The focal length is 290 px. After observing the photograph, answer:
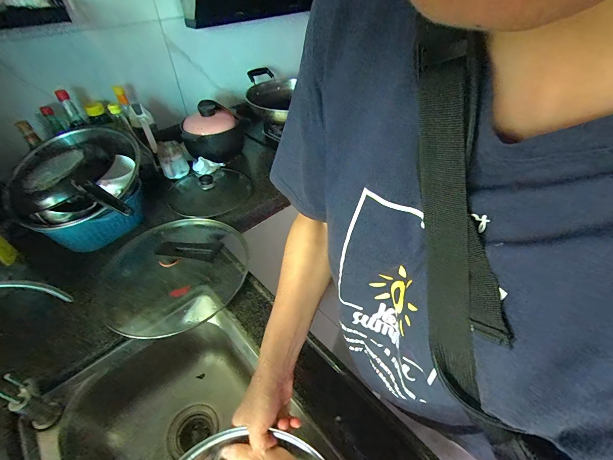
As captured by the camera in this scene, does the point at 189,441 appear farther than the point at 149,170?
No

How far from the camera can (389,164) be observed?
21.9 cm

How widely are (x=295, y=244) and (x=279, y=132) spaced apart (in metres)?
0.86

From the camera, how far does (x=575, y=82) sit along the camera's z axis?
0.13 m

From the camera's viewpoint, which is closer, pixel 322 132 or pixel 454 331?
pixel 454 331

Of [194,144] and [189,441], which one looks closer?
[189,441]

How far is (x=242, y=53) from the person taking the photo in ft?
4.59

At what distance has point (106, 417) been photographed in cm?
58.7

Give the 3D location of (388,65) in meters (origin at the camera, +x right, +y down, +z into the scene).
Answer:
(0.056, -0.112, 0.200)

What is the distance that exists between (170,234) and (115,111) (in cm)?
39.3

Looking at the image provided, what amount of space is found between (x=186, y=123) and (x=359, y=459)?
41.24 inches

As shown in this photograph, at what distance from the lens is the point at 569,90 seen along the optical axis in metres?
0.13

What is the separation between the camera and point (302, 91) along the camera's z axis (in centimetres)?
29.2

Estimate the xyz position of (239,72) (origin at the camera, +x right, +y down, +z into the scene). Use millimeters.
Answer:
(-319, -749, 1399)

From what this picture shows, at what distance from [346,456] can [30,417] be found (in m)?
0.53

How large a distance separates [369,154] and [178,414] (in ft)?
2.45

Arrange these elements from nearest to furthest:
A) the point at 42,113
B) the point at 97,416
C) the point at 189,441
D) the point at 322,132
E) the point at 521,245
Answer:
the point at 521,245 → the point at 322,132 → the point at 97,416 → the point at 189,441 → the point at 42,113

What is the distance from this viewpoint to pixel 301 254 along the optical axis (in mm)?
420

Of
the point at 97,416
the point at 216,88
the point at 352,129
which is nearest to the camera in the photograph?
the point at 352,129

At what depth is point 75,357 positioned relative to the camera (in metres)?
0.56

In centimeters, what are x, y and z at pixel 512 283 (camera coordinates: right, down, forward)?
(11.3, 2.9, 16.1)

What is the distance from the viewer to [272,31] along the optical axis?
1497 mm

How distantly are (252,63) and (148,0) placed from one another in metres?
0.53
